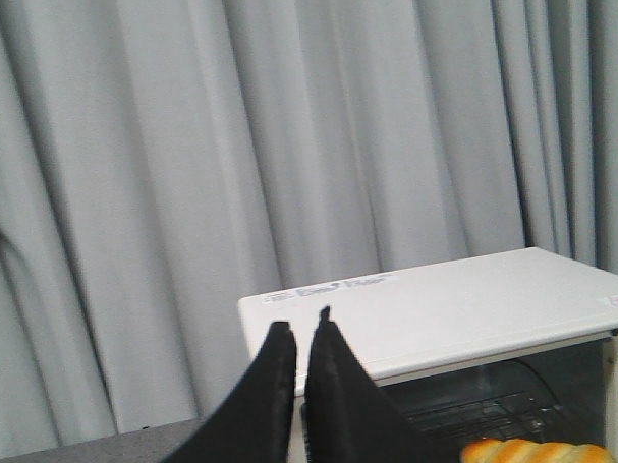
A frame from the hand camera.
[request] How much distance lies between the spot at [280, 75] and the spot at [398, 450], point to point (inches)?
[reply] About 24.0 in.
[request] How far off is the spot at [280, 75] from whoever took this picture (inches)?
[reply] About 24.9 in.
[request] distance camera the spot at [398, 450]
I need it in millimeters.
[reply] About 68 mm.
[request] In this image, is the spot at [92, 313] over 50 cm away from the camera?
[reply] Yes.
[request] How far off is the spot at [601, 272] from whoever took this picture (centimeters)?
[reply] About 48.7 cm.
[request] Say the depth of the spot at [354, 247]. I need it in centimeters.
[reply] About 70.8 cm.
